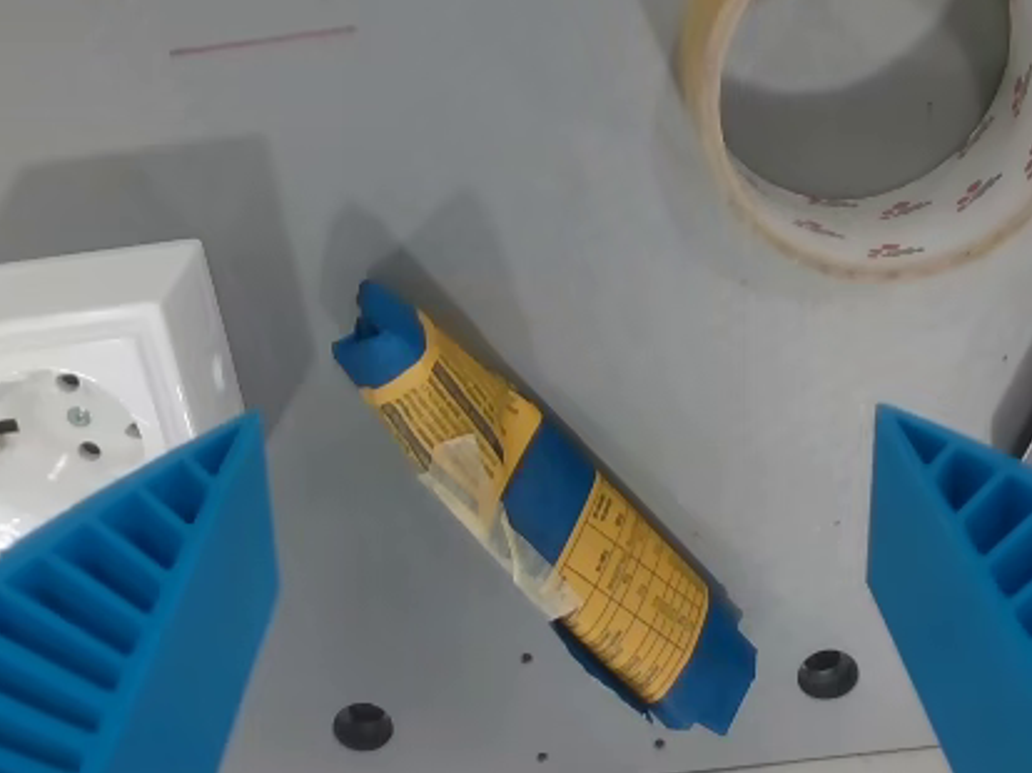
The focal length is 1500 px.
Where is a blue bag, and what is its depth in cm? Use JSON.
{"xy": [539, 504], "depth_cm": 39.4}
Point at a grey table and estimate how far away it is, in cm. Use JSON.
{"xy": [509, 150], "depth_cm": 37.7}
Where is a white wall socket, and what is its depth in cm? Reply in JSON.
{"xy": [73, 387], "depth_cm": 36.8}
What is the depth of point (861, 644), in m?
0.443
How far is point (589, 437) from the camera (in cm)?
41.3
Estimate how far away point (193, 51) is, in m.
0.364
